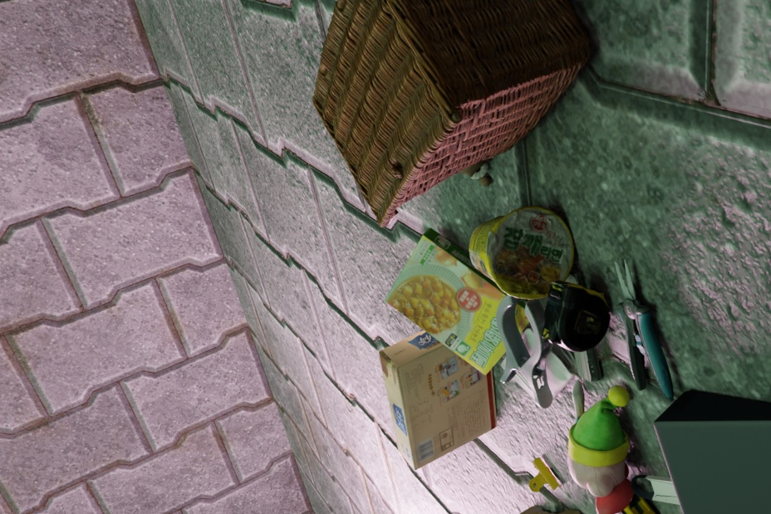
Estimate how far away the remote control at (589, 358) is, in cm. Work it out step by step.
Opposite edges: (569, 276), (596, 381)
Real size across the line of sight ≈ 12.2 cm
Size in the image = √((596 - 569)² + (381 - 276)²) = 108 px
Focal length ≈ 760 px
Distance = focal length · real size / size in the image = 760 · 12.2 / 108 = 85.9 cm
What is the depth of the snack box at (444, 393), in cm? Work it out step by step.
Opposite edges: (409, 337), (459, 447)
Real size across the line of sight ≈ 17.8 cm
Size in the image = √((459 - 409)² + (447 - 337)²) = 121 px
Distance = focal length · real size / size in the image = 760 · 17.8 / 121 = 111.8 cm
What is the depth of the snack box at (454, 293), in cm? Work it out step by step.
Opposite edges: (398, 274), (505, 352)
Real size across the line of sight ≈ 16.8 cm
Size in the image = √((505 - 398)² + (352 - 274)²) = 132 px
Distance = focal length · real size / size in the image = 760 · 16.8 / 132 = 96.7 cm
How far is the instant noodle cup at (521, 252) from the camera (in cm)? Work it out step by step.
Opposite edges: (468, 250), (575, 250)
Real size across the line of sight ≈ 11.8 cm
Size in the image = 575 - 468 = 107 px
Distance = focal length · real size / size in the image = 760 · 11.8 / 107 = 83.8 cm
